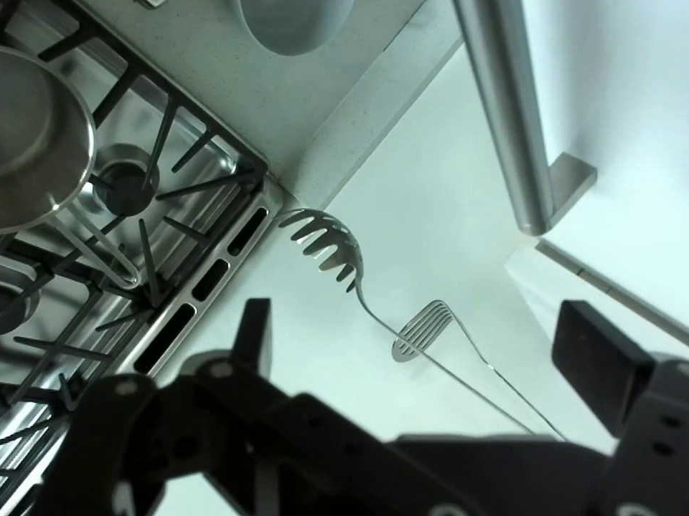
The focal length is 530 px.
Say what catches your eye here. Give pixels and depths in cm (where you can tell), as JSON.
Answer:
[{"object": "metal bar handle", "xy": [504, 122], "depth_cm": 16.5}, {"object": "toothed server", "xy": [343, 236]}, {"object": "pale wall", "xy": [451, 229], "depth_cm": 71.7}]

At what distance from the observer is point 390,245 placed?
0.747m

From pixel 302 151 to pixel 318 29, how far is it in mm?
210

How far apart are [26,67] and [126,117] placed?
0.191 metres

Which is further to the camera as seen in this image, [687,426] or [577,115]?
[577,115]

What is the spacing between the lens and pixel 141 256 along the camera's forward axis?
0.755 metres

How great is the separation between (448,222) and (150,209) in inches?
16.21

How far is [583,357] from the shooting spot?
147 mm

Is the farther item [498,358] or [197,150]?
[197,150]

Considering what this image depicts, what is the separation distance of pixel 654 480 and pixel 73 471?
0.088 metres

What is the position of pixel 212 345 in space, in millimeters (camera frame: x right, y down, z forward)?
(-209, 137, 816)

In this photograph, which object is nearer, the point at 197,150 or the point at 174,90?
the point at 174,90

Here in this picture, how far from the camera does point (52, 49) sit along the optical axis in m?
0.507

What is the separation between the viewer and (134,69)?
57.6 cm

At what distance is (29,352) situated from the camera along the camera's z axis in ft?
2.371

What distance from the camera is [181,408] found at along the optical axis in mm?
109

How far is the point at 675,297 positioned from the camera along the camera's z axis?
0.281m

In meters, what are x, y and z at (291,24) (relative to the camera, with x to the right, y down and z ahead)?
(-0.070, -0.304, 0.681)
